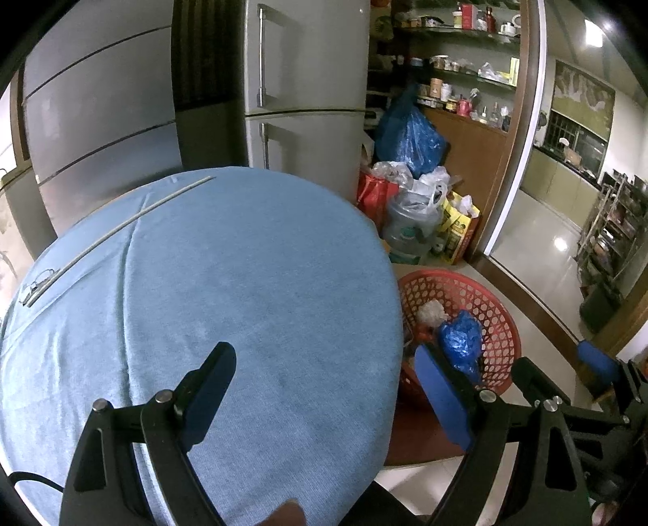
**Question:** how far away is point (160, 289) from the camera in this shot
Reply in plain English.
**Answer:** Close to 28.0 centimeters.

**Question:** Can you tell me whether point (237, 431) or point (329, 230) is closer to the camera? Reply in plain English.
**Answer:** Point (237, 431) is nearer.

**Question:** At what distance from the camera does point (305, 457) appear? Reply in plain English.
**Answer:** Around 15.9 centimeters.

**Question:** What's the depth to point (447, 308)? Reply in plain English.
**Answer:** 42.9 centimeters from the camera.

